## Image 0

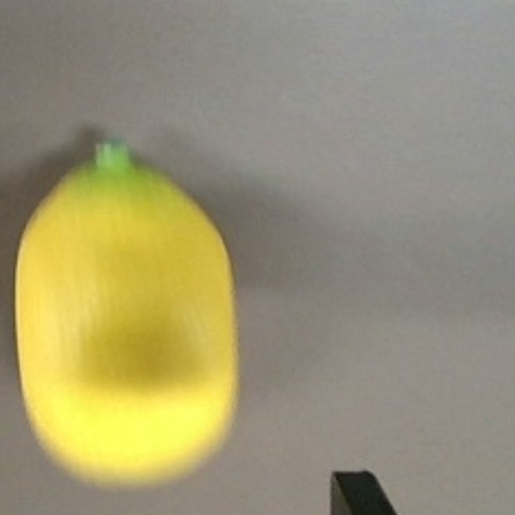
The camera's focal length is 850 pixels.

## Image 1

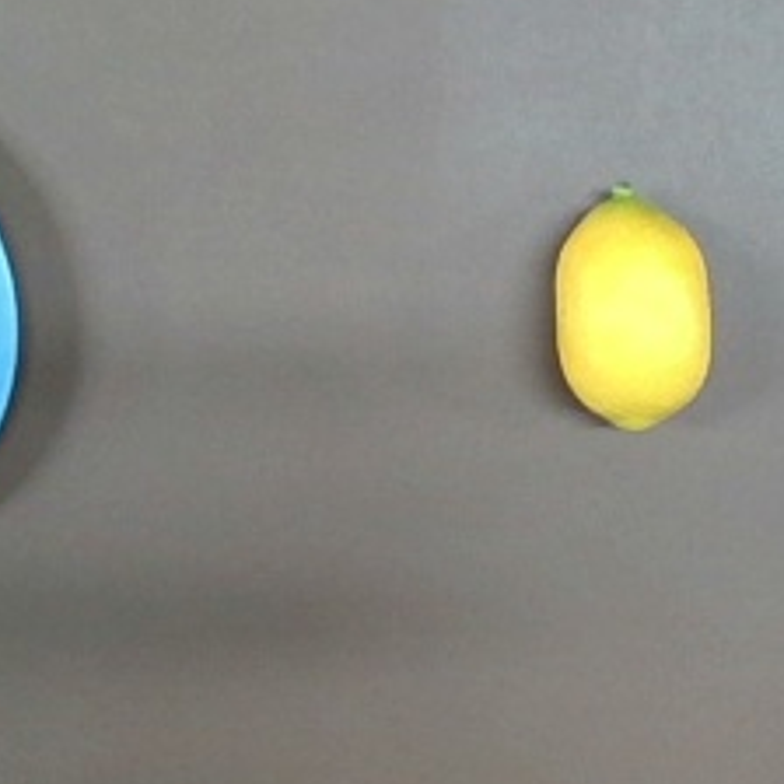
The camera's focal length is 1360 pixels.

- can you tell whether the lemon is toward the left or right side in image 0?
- Left.
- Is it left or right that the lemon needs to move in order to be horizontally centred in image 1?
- Left.
